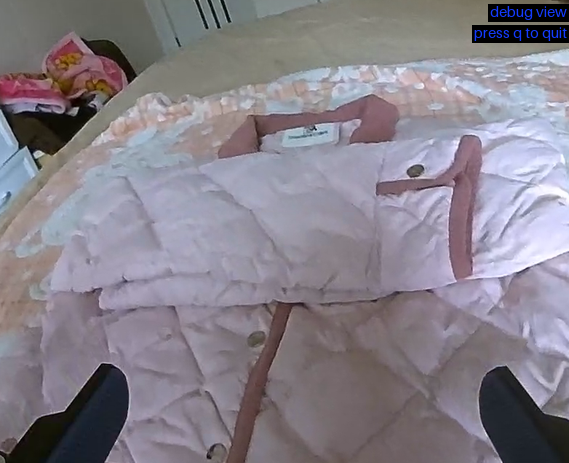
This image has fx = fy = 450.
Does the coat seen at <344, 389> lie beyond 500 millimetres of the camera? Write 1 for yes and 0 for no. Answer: 0
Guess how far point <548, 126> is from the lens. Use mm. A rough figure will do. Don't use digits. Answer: Three hundred eighty-seven millimetres
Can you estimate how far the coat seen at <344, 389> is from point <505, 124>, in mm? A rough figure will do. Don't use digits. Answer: Three hundred ten millimetres
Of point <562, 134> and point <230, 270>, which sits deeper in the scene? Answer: Point <562, 134>
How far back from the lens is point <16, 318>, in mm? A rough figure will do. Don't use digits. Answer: Four hundred eighty-seven millimetres
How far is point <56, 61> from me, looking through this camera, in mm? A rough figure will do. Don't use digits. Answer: Two thousand ninety-eight millimetres
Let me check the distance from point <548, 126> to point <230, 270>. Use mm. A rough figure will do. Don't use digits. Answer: Three hundred forty-one millimetres
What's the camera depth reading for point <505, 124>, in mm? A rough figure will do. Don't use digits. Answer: Four hundred three millimetres
